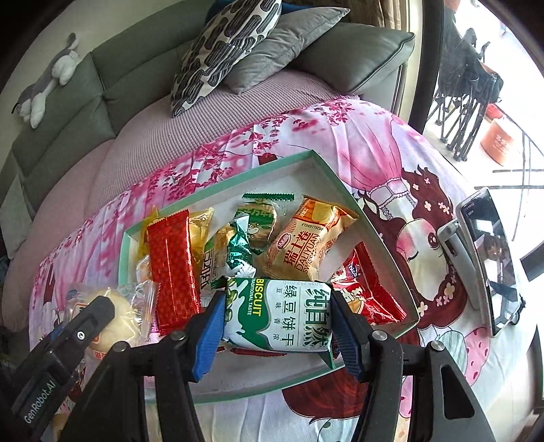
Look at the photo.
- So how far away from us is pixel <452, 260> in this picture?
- 7.1 in.
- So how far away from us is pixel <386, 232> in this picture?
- 8.2 in.
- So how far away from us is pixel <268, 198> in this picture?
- 9.4 in.
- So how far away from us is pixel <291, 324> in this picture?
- 4.1 in.
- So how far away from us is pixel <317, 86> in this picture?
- 16.0 in.
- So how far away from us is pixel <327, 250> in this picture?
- 7.8 in.
